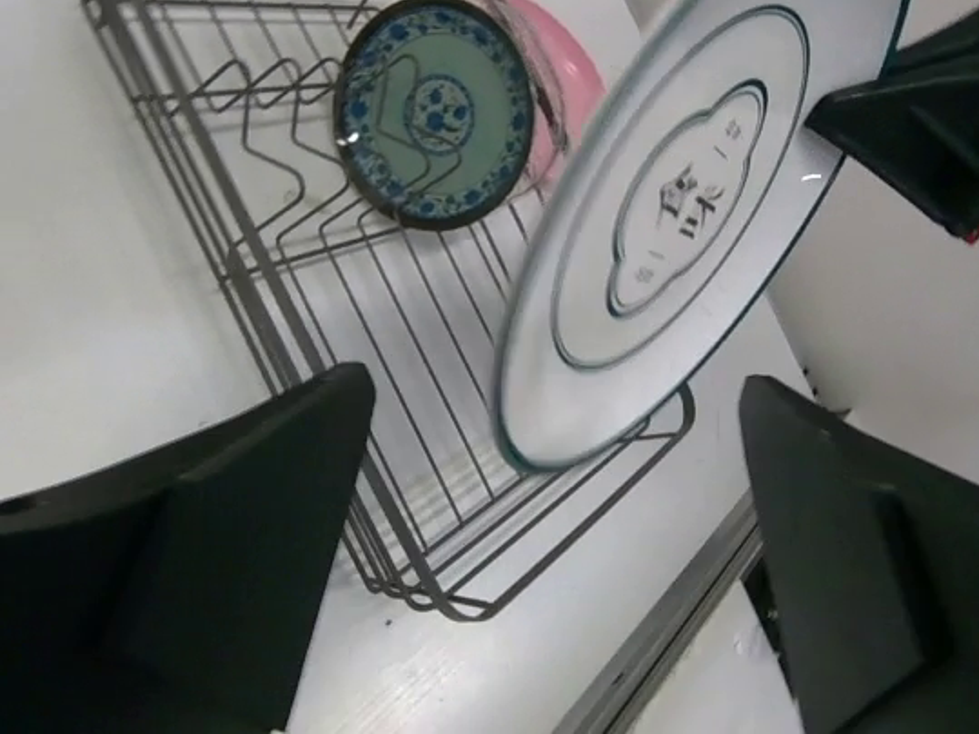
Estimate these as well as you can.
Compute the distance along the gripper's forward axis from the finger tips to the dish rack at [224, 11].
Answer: 36.4 centimeters ahead.
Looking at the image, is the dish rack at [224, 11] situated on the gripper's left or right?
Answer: Going by the photo, left.
